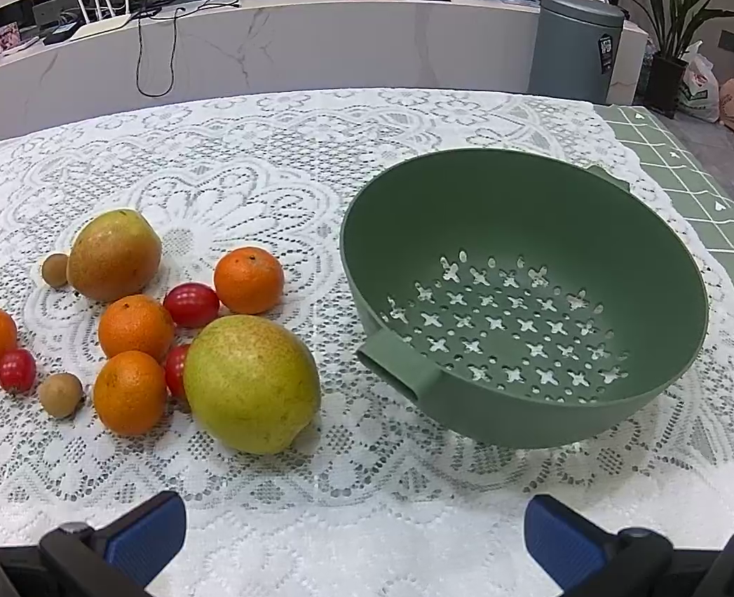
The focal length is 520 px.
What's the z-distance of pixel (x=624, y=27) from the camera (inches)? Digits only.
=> 56.7
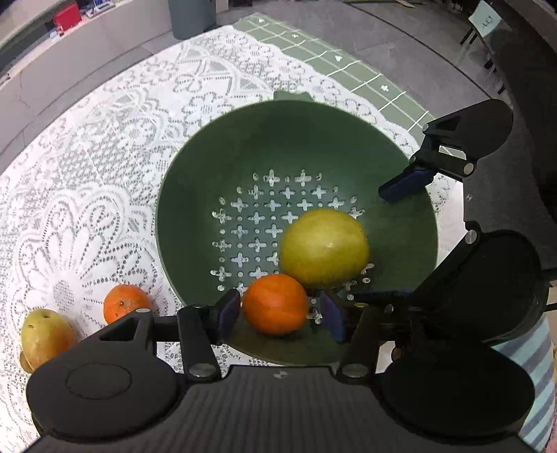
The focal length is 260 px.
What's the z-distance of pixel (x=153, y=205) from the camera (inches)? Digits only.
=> 9.6
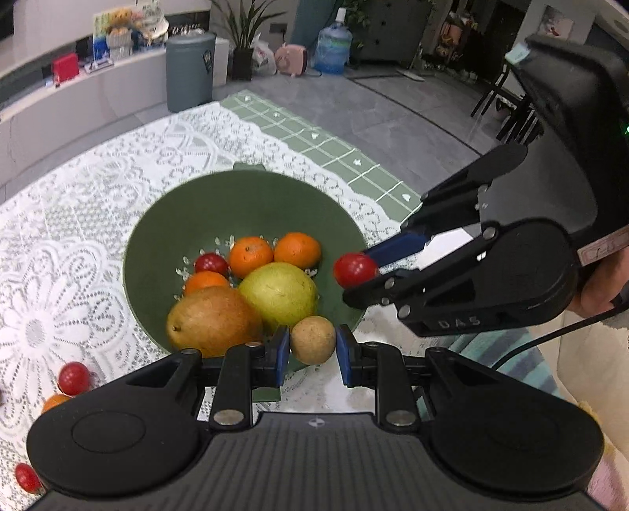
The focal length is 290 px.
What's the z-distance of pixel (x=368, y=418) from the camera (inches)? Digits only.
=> 2.4
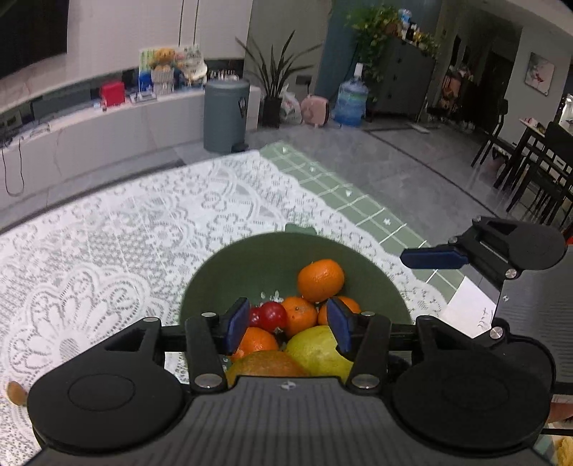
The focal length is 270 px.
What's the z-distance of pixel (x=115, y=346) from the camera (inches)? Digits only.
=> 2.8
